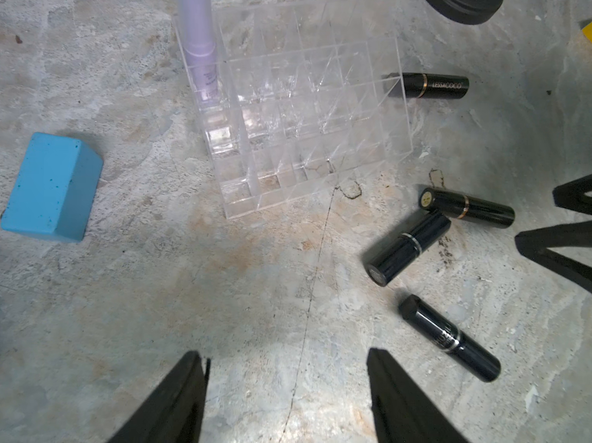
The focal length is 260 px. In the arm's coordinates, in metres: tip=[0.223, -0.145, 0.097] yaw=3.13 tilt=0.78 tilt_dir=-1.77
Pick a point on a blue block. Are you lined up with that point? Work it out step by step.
Blue block: at (52, 187)
Spot straight below the gripper: (262, 333)
Offset right in the picture ≈ -0.127 m
Offset up in the picture ≈ 0.079 m
Picture right, in the arm's axes = (cos(yaw), sin(yaw)) = (cos(3.13), sin(3.13)) = (-1.000, 0.012)
Picture up, in the arm's axes = (-sin(yaw), cos(yaw)) = (-0.012, -1.000)
Move = offset right × picture right + offset up × picture up = -0.127 × (-1.000, 0.012) + 0.079 × (-0.012, -1.000) = (0.126, -0.081) m
Goal = tip + move = (0.223, -0.145) + (0.126, -0.081) = (0.349, -0.226) m
Length of the move = √(0.126² + (-0.081)²) = 0.150 m
Lined up (within 0.02 m)? 0.150 ≥ 0.02, so no
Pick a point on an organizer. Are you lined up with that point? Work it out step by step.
Organizer: at (307, 112)
Spot straight below the gripper: (262, 333)
Offset right in the picture ≈ 0.033 m
Offset up in the picture ≈ 0.167 m
Picture right, in the arm's axes = (cos(yaw), sin(yaw)) = (cos(3.13), sin(3.13)) = (-1.000, 0.012)
Picture up, in the arm's axes = (-sin(yaw), cos(yaw)) = (-0.012, -1.000)
Move = offset right × picture right + offset up × picture up = 0.033 × (-1.000, 0.012) + 0.167 × (-0.012, -1.000) = (-0.035, -0.167) m
Goal = tip + move = (0.223, -0.145) + (-0.035, -0.167) = (0.188, -0.312) m
Length of the move = √((-0.035)² + (-0.167)²) = 0.171 m
Lined up (within 0.02 m)? 0.171 ≥ 0.02, so no
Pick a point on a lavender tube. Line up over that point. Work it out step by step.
Lavender tube: at (198, 40)
Spot straight below the gripper: (262, 333)
Offset right in the picture ≈ -0.046 m
Offset up in the picture ≈ 0.142 m
Picture right, in the arm's axes = (cos(yaw), sin(yaw)) = (cos(3.13), sin(3.13)) = (-1.000, 0.012)
Picture up, in the arm's axes = (-sin(yaw), cos(yaw)) = (-0.012, -1.000)
Move = offset right × picture right + offset up × picture up = -0.046 × (-1.000, 0.012) + 0.142 × (-0.012, -1.000) = (0.044, -0.143) m
Goal = tip + move = (0.223, -0.145) + (0.044, -0.143) = (0.267, -0.288) m
Length of the move = √(0.044² + (-0.143)²) = 0.150 m
Lined up before moving (within 0.02 m)? 0.150 ≥ 0.02, so no
